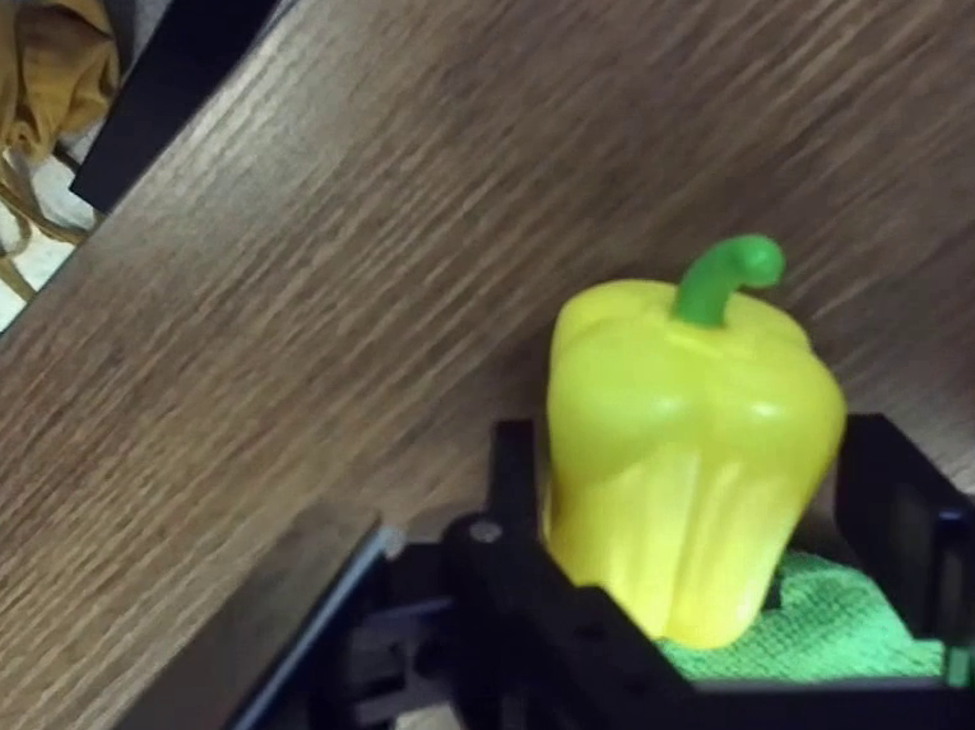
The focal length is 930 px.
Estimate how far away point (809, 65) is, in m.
0.153
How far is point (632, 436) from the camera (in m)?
0.147
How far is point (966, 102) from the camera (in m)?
0.154
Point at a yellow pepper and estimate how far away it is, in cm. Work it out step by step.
Position in the image: (687, 449)
Endpoints: (686, 646), (701, 259)
Size in the image = √((701 − 686)² + (646 − 259)²) = 387 px
Physical size ≈ 6.7 cm
Depth = focal length × physical size / size in the image = 930 × 6.7 / 387 = 16.1 cm
